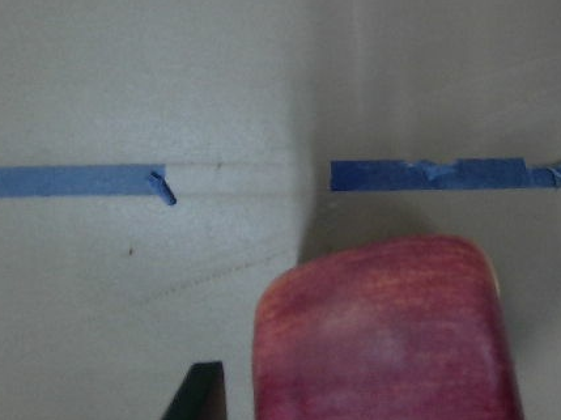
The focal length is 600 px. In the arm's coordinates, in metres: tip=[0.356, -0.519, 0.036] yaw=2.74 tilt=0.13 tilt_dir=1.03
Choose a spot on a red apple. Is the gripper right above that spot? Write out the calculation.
Red apple: at (382, 365)
Spot straight below the gripper: (407, 376)
Gap right in the picture ≈ -0.007 m
Gap up in the picture ≈ 0.018 m
Picture right, in the arm's axes = (cos(yaw), sin(yaw)) = (cos(2.74), sin(2.74)) = (-0.920, 0.391)
Picture up, in the arm's axes = (-sin(yaw), cos(yaw)) = (-0.391, -0.920)
Move = gap right × picture right + gap up × picture up = -0.007 × (-0.920, 0.391) + 0.018 × (-0.391, -0.920) = (-0.001, -0.019) m
Goal = tip + move = (0.356, -0.519) + (-0.001, -0.019) = (0.355, -0.538) m
Length of the move = √((-0.001)² + (-0.019)²) = 0.019 m
Lined up (within 0.02 m)? 0.019 < 0.02, so yes
